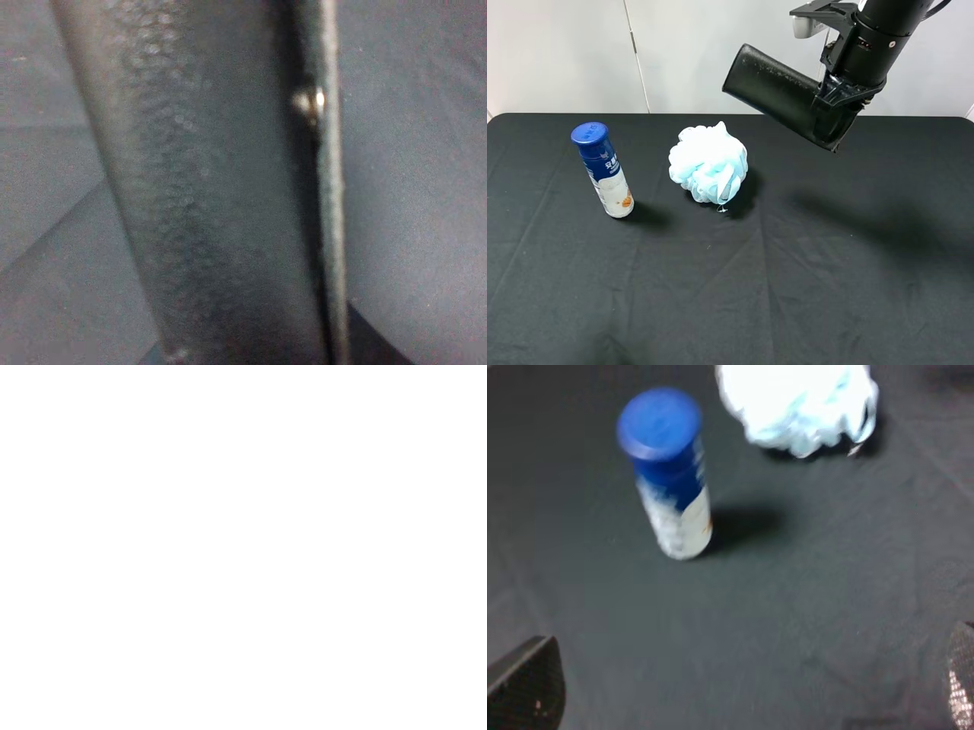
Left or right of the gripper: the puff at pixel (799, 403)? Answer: right
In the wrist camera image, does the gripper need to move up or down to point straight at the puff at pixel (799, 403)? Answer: up
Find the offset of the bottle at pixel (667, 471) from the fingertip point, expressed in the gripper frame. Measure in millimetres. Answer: 45 to the left, 7 up and 190 forward
